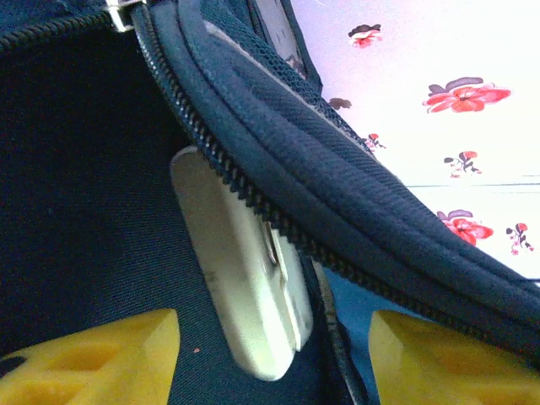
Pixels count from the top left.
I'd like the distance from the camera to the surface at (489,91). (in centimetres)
roughly 49.5 cm
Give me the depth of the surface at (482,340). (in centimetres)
roughly 6.4 cm
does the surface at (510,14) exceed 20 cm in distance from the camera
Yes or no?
yes
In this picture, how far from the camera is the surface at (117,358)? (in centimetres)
roughly 6.6 cm
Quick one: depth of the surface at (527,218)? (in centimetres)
roughly 67.0 cm
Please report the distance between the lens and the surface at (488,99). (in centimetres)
roughly 51.0 cm
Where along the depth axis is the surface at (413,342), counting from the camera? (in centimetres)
roughly 7.1 cm
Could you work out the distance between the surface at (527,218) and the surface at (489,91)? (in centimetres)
roughly 33.0 cm
